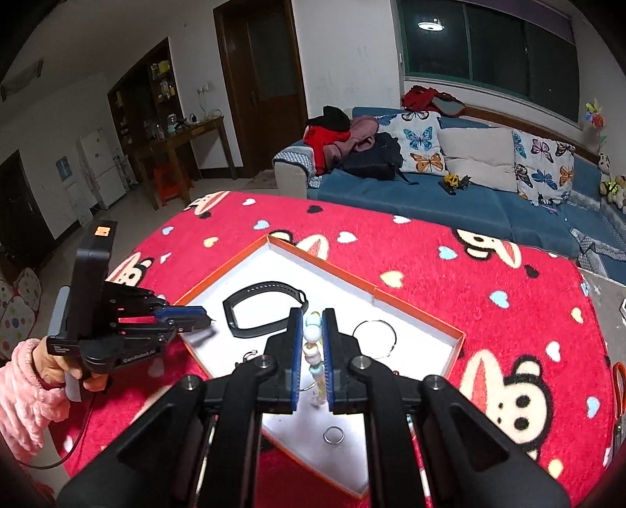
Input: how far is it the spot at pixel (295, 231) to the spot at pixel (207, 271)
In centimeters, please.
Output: roughly 16.5 centimeters
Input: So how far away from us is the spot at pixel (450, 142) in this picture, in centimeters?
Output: That's 128.2 centimeters.
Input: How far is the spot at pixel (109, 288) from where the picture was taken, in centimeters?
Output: Somewhere near 19.1 centimeters.
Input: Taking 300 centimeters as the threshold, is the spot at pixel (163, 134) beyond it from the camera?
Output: no
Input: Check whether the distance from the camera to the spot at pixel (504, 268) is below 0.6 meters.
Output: yes
